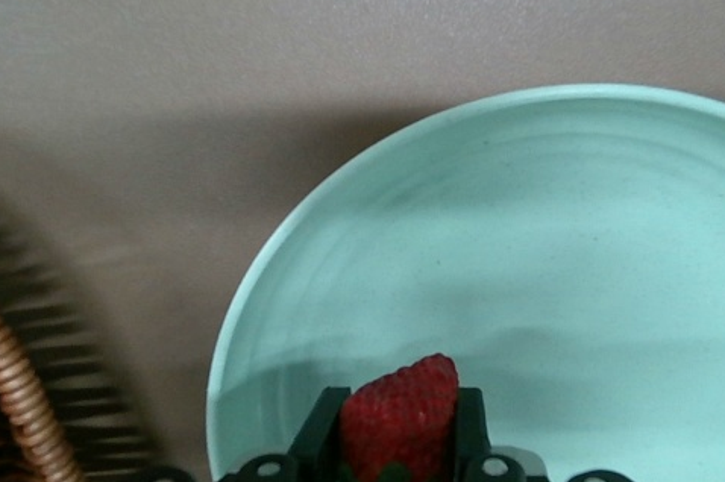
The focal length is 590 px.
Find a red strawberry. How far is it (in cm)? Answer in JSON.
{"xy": [398, 420], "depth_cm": 13.2}
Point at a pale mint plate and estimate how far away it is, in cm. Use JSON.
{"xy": [671, 293], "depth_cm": 16.7}
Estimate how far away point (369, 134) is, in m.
0.16
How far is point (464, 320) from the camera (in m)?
0.17
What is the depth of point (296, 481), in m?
0.11
